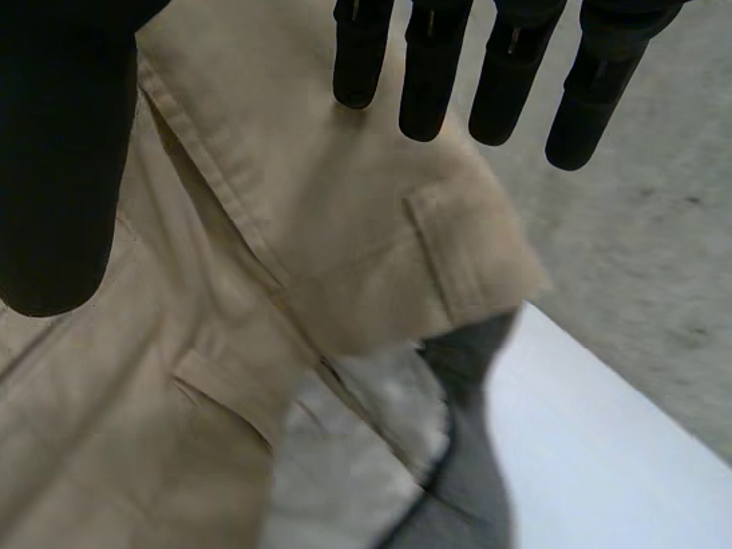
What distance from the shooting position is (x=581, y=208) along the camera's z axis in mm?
535

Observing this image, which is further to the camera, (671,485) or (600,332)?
(600,332)

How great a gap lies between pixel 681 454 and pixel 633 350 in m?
0.107

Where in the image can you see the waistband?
(324, 230)

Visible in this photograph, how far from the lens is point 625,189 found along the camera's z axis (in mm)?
510

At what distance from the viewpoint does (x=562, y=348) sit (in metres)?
0.495

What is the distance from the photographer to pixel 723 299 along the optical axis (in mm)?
472

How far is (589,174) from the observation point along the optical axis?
0.528m

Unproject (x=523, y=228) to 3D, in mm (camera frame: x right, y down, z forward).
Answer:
(168, -49, 569)

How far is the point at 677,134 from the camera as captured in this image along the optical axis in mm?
482

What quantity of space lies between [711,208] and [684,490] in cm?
24.1

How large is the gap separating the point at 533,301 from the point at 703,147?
208 millimetres

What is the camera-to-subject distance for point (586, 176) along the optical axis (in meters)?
0.529

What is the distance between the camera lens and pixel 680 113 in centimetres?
48.0

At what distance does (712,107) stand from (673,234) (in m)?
0.113

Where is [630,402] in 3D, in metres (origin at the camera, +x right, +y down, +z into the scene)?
(0.233, 0.113, 0.470)
